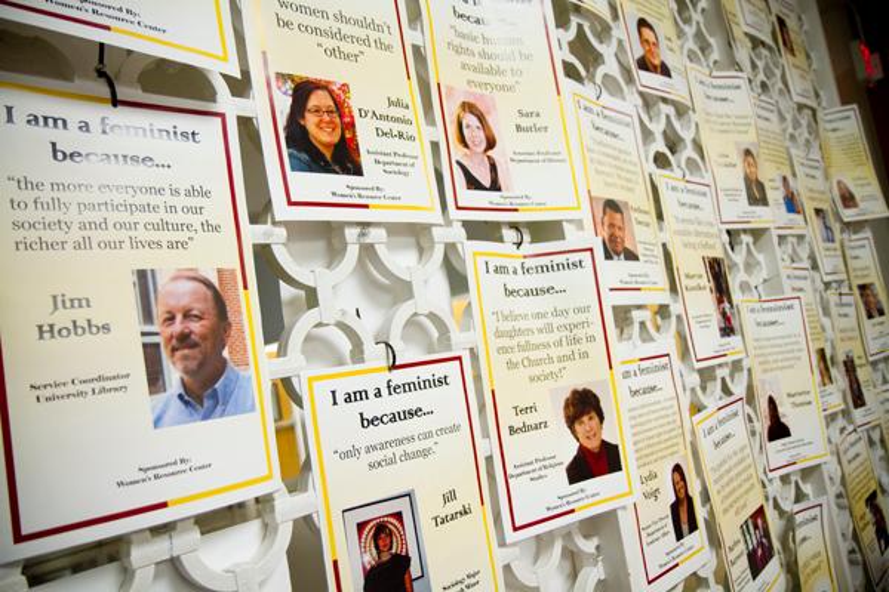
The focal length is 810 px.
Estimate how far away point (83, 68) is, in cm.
57.1
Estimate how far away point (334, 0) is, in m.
0.71
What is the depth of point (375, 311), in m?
0.72
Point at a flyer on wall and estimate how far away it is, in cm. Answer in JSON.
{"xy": [547, 385], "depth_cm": 80.4}
